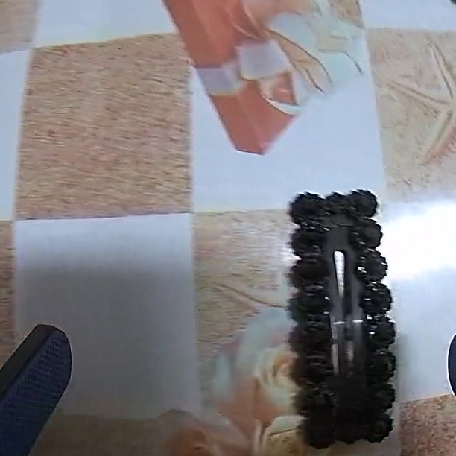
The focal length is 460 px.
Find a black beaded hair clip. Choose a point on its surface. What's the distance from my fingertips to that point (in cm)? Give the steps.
Where the fingertips would meet: pixel (257, 317), depth ≈ 13.1 cm
Black beaded hair clip: pixel (342, 335), depth ≈ 13.5 cm
Ahead = object depth − fingertip depth = 13.5 − 13.1 = 0.4 cm
Right of the fingertips ≈ 2.6 cm
Down from the fingertips ≈ 0.8 cm
Straight-line distance = √(ahead² + right² + down²) = √(0.4² + 2.6² + 0.8²) = 2.7 cm
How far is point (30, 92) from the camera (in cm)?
15.4
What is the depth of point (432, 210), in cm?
14.8
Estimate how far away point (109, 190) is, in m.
0.148
